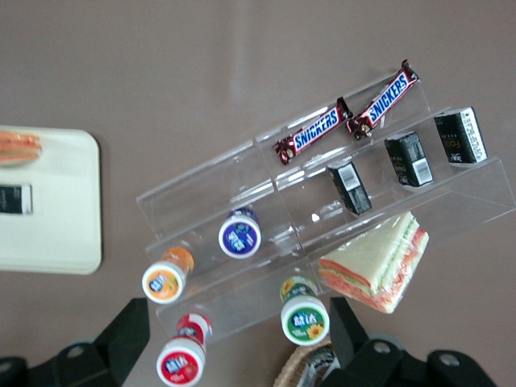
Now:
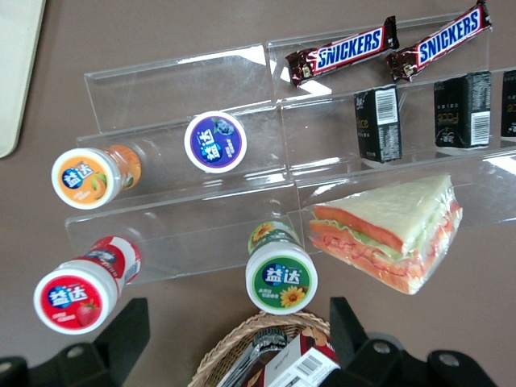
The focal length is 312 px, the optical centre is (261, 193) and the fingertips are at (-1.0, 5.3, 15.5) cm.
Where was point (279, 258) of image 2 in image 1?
[299, 308]
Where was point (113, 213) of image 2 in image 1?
[184, 298]
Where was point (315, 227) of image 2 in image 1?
[323, 274]
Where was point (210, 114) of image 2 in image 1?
[231, 221]
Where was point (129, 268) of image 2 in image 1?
[206, 334]
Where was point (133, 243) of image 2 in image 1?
[202, 314]
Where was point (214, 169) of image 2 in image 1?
[243, 255]
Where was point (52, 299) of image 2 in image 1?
[167, 368]
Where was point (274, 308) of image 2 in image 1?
[306, 341]
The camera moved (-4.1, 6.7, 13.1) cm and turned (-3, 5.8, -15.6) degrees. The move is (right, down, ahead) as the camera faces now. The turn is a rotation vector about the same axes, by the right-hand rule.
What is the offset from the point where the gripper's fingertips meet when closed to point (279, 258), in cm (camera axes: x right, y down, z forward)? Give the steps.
In image 1: (299, 308)
Lens distortion: small
With the camera's turn undone = (299, 308) rotated by (3, -5.8, 15.6) degrees = (238, 291)
Parallax in x = 238 - 279 = -41 px
Pixels from centre = 238 - 261 = -23 px
Depth = (focal length · move right - pixels from centre · move ahead) / parallax = (312 · (-4.1) - (-23) · 13.1) / (-41) = (-1279.2 - (-301.3)) / (-41) = -977.9 / (-41) = 23.9 cm
Right of the camera = (x - centre x) · depth / focal length = (279 - 261) · 23.9 / 312 = 1.4 cm
Down from the camera = (y - centre y) · depth / focal length = (258 - 193) · 23.9 / 312 = 5.0 cm
From the fingertips = (right, down, depth) - fingertips = (1.4, 5.0, 23.9) - (-1.0, 5.3, 15.5) = (2.4, -0.3, 8.4) cm
Between the fingers? no
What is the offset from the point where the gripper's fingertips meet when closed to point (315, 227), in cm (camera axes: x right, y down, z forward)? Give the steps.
In image 1: (323, 274)
Lens distortion: small
With the camera's turn undone = (323, 274) rotated by (3, -5.8, 15.6) degrees = (269, 265)
Parallax in x = 269 - 315 = -46 px
Pixels from centre = 269 - 261 = 8 px
Depth = (focal length · move right - pixels from centre · move ahead) / parallax = (312 · (-4.1) - 8 · 13.1) / (-46) = (-1279.2 - 104.8) / (-46) = -1384 / (-46) = 30.1 cm
Right of the camera = (x - centre x) · depth / focal length = (315 - 261) · 30.1 / 312 = 5.2 cm
Down from the camera = (y - centre y) · depth / focal length = (227 - 193) · 30.1 / 312 = 3.3 cm
From the fingertips = (right, down, depth) - fingertips = (5.2, 3.3, 30.1) - (-1.0, 5.3, 15.5) = (6.2, -2.0, 14.6) cm
Between the fingers? no
